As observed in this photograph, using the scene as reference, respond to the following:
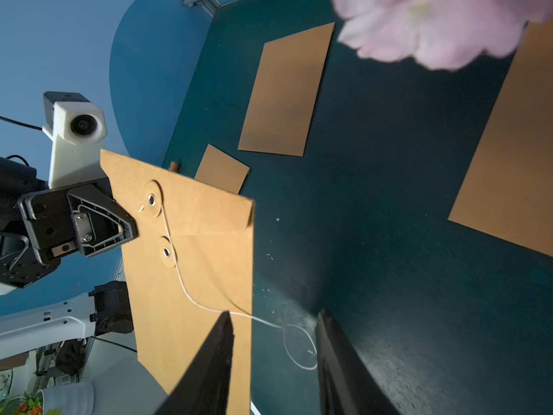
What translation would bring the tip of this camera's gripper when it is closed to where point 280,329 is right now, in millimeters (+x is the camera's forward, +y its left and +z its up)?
(281, -8, -133)

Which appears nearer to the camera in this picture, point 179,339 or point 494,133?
point 179,339

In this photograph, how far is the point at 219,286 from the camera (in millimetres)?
150

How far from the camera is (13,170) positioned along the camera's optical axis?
0.231m

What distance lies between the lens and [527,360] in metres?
0.225

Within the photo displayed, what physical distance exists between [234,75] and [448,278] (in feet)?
1.884

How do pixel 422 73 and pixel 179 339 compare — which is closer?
pixel 179 339

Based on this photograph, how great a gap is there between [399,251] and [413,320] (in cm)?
7.3

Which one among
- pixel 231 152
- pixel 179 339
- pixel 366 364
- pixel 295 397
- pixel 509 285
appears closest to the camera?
pixel 179 339

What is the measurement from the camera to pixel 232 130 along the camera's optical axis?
53.8 cm

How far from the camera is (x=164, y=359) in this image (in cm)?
23.6

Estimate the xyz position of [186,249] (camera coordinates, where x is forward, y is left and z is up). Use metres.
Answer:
(0.160, 0.062, -0.027)

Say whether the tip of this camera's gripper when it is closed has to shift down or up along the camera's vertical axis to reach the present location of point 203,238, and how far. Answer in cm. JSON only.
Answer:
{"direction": "up", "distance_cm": 2.7}

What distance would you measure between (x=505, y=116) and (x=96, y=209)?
42.9 centimetres

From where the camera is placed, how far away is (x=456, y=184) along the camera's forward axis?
27.3 centimetres

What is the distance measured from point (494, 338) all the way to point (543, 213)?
0.396ft

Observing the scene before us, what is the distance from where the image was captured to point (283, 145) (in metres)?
0.436

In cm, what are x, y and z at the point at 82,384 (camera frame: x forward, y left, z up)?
(72.6, 59.4, -50.3)

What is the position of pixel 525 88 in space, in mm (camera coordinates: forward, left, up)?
(248, -265, 119)

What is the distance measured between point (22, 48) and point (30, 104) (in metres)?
0.108

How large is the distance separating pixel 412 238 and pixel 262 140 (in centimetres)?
30.9

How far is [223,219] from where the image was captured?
13.1 cm

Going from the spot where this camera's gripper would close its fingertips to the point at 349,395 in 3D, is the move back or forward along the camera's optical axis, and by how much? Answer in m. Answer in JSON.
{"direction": "back", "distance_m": 0.032}

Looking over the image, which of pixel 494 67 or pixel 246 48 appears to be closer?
pixel 494 67

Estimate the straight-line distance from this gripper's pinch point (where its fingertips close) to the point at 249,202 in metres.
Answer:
0.053

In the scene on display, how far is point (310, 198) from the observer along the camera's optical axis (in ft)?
1.258

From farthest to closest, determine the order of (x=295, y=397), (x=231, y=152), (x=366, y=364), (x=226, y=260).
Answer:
(x=231, y=152)
(x=295, y=397)
(x=366, y=364)
(x=226, y=260)
